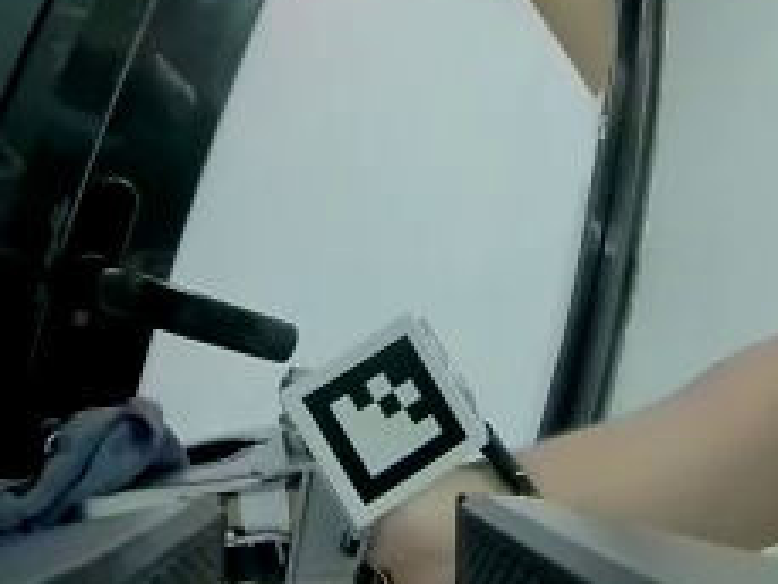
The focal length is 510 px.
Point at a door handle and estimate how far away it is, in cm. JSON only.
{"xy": [195, 317], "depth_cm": 25.6}
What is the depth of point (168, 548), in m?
0.071
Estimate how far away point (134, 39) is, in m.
0.233
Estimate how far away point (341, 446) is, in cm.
20.5
